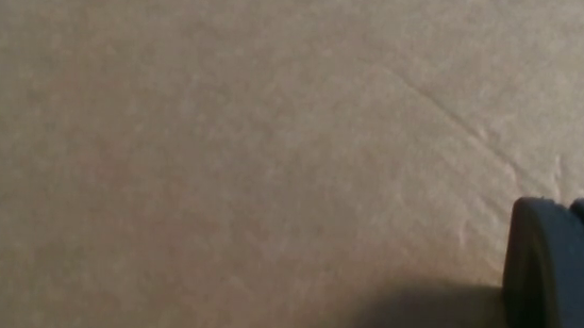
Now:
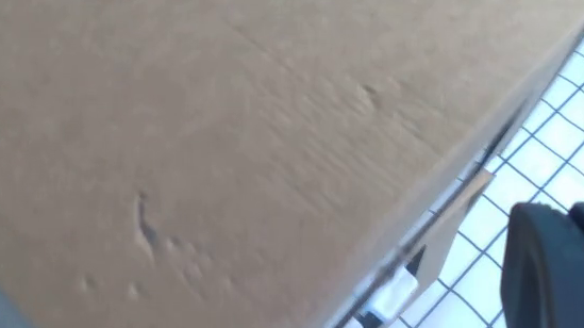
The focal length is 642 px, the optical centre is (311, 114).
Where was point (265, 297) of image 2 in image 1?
out of view
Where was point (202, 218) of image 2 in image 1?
out of view
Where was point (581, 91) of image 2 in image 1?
out of view
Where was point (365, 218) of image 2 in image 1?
out of view
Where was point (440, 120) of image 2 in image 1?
out of view
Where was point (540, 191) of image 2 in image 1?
out of view
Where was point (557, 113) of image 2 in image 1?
out of view
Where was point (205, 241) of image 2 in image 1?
out of view
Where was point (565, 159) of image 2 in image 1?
out of view
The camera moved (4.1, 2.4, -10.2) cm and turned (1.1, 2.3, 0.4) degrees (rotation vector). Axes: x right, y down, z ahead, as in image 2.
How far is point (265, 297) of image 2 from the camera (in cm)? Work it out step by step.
In image 1: out of view, so can't triangulate
Depth by eye ≈ 18.2 cm
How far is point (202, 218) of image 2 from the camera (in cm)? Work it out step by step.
In image 1: out of view, so can't triangulate
Depth by eye ≈ 19.4 cm
